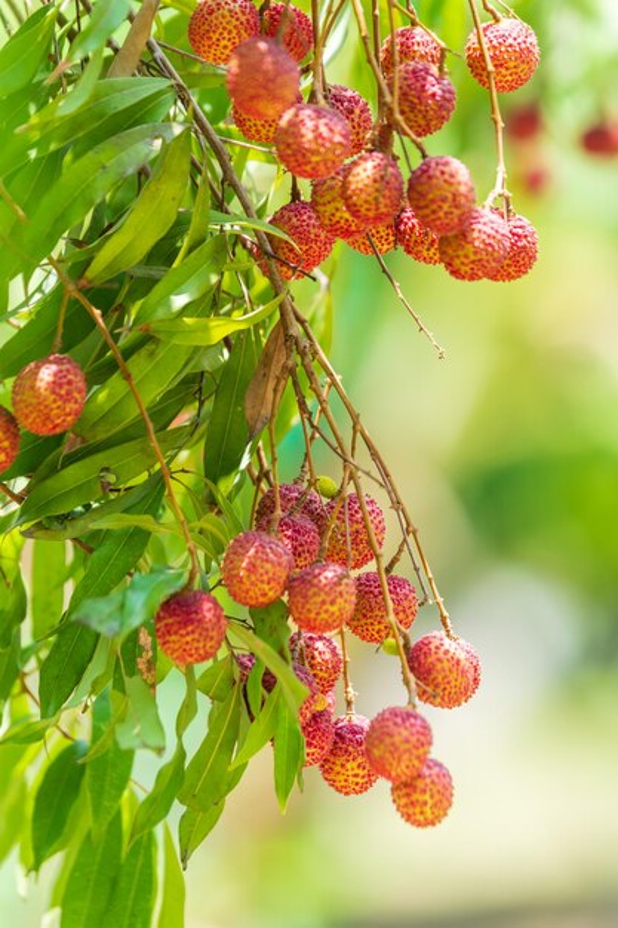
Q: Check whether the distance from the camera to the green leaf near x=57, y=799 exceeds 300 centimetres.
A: no
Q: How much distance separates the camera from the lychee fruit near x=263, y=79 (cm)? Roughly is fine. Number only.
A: 89
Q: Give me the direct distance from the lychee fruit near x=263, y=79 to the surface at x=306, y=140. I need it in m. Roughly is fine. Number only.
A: 0.03
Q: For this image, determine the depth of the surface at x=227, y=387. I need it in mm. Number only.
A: 1013
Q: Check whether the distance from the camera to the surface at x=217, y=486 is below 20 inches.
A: no
